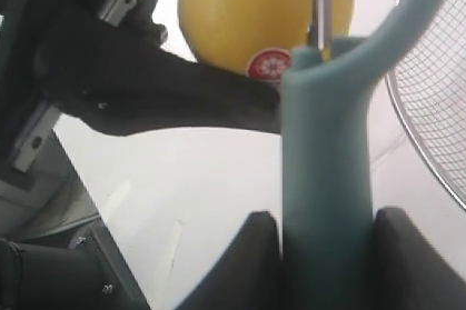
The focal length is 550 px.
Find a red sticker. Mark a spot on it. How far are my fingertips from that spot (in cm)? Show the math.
Where the fingertips would meet: at (312, 260), depth ≈ 12.0 cm
Red sticker: at (267, 66), depth ≈ 16.2 cm
Forward = object depth − fingertip depth = 16.2 − 12.0 = 4.2 cm
Right of the fingertips ≈ -1.3 cm
Down from the fingertips ≈ -4.6 cm
Total distance = √(forward² + right² + down²) = √(4.2² + (-1.3)² + (-4.6)²) = 6.4 cm
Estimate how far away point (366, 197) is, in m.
0.11
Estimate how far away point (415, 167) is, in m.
0.40
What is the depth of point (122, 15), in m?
0.19
